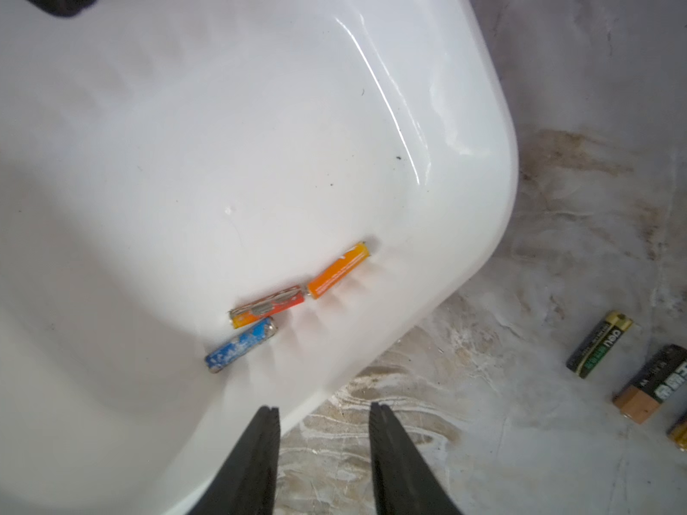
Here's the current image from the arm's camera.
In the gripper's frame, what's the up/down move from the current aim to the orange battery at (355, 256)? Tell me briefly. You need 0.7cm up.
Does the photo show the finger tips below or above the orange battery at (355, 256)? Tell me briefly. In the photo, the finger tips are below the orange battery at (355, 256).
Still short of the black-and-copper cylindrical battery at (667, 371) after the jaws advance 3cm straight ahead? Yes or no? yes
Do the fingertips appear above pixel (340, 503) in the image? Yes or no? Yes.
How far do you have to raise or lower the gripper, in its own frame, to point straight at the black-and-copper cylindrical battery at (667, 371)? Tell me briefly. Move the gripper 4.3cm down.
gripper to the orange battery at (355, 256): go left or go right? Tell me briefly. For the orange battery at (355, 256), it's right.
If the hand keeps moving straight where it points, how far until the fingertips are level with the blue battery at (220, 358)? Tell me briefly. 7.0cm.
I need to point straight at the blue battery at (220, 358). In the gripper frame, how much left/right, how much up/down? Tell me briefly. You'd move 6.6cm left and 4.5cm down.
